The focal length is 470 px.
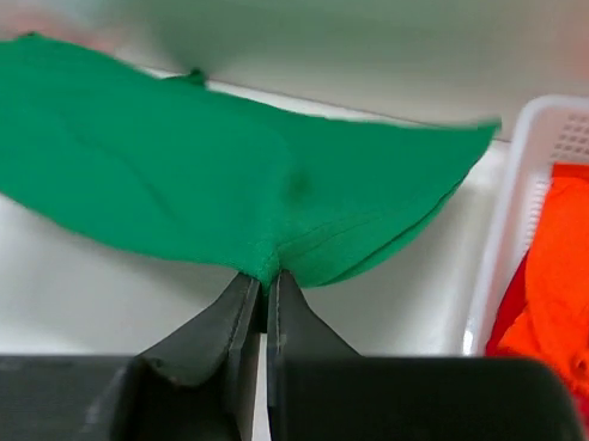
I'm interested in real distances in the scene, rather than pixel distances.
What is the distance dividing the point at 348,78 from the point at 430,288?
28.4 cm

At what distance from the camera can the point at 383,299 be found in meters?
0.56

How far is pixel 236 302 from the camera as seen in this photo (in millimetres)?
112

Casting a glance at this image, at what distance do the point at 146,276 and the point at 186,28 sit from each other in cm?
33.6

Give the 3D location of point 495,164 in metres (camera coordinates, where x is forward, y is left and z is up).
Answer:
(0.610, -0.260, 0.073)

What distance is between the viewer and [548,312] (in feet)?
1.59

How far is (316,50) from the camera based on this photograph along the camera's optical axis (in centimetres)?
58.4

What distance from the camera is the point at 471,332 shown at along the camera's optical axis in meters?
0.44

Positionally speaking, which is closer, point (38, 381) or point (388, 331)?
point (38, 381)

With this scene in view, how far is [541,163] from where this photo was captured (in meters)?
0.57

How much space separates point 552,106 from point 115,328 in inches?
22.88

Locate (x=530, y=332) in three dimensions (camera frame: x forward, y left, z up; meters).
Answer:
(0.480, -0.243, -0.116)

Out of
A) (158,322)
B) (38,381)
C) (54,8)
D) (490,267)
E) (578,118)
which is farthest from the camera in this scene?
(54,8)

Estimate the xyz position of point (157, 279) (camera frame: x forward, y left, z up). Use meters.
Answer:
(0.613, 0.181, -0.077)

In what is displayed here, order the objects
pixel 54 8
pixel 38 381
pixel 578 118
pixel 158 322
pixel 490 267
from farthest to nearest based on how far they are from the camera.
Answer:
pixel 54 8, pixel 158 322, pixel 578 118, pixel 490 267, pixel 38 381

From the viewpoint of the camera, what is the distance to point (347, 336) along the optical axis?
54.2 centimetres

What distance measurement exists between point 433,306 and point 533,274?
4.40 inches

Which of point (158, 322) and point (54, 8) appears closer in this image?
point (158, 322)

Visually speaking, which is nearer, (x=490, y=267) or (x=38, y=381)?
(x=38, y=381)

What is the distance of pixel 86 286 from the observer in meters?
0.62

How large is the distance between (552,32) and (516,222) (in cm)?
20.4

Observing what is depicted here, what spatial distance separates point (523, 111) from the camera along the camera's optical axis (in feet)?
1.75

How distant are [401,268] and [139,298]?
0.34 m
